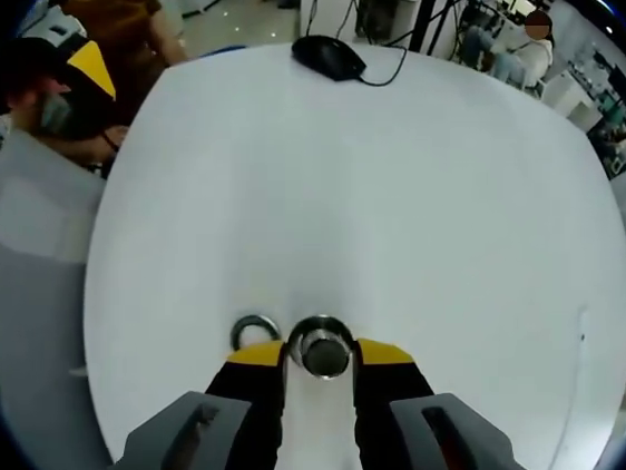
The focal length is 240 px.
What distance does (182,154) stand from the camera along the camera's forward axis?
0.652ft

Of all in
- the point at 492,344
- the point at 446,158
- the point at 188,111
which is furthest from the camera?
the point at 188,111

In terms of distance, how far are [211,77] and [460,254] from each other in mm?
355

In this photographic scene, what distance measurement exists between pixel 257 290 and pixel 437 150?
208 mm

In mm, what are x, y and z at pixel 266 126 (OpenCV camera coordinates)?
(-44, -105, 208)

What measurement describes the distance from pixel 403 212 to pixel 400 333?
0.09 meters

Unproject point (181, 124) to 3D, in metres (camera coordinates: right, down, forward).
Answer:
(-0.148, -0.125, 0.215)

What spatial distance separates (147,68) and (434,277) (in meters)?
0.76

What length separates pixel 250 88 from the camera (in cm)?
23.3

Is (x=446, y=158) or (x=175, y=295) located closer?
(x=175, y=295)

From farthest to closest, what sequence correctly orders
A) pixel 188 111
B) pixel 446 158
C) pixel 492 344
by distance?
pixel 188 111 > pixel 446 158 > pixel 492 344

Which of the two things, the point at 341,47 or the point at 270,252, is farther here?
the point at 341,47

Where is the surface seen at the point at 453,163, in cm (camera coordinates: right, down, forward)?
(14.0, -7.2, 19.8)

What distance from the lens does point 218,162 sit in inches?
7.63

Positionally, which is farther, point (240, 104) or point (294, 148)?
point (240, 104)

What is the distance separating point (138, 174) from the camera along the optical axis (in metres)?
0.19

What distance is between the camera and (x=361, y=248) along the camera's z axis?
167mm

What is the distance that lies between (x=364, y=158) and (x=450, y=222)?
92 millimetres

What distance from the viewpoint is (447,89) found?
0.806 ft

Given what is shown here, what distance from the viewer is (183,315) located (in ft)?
0.49

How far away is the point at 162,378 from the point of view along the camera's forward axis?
13.0cm

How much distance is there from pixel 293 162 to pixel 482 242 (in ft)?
0.59

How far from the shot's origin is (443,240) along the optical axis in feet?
0.56
